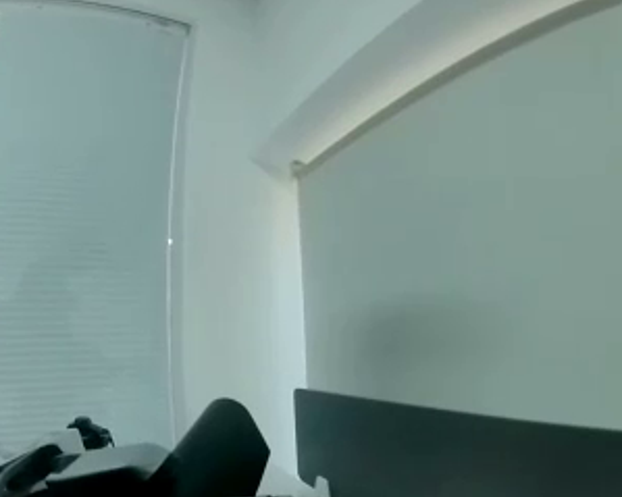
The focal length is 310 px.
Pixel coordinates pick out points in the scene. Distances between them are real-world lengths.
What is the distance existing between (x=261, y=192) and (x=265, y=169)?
0.284ft

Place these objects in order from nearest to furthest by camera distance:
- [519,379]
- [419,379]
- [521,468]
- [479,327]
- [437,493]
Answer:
[521,468] → [437,493] → [519,379] → [479,327] → [419,379]

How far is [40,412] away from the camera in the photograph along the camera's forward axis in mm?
516

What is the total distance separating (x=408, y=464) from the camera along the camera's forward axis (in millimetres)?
414

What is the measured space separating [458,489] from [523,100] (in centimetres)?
64.9

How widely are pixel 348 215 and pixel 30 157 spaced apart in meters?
0.866

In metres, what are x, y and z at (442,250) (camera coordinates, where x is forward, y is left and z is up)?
(0.610, -0.255, 0.003)

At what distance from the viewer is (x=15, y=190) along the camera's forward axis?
0.635 m

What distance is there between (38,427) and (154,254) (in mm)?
544

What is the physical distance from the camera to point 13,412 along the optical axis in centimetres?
47.8

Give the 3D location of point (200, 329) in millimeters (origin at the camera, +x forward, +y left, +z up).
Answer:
(792, 297, -210)

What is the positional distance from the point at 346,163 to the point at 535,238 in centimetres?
52.5

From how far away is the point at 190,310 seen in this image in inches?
31.21

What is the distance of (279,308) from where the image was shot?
3.033ft

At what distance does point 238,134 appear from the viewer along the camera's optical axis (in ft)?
3.365

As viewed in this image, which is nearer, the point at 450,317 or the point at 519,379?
the point at 519,379

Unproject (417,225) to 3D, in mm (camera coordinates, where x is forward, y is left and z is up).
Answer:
(669, -222, 53)

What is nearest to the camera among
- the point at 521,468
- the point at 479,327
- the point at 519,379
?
the point at 521,468

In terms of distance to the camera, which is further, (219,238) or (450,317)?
(219,238)

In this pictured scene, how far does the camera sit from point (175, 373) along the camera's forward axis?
2.416 ft

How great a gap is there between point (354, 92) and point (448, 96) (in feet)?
0.744

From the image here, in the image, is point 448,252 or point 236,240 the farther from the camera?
point 236,240

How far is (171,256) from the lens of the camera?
83.1 cm
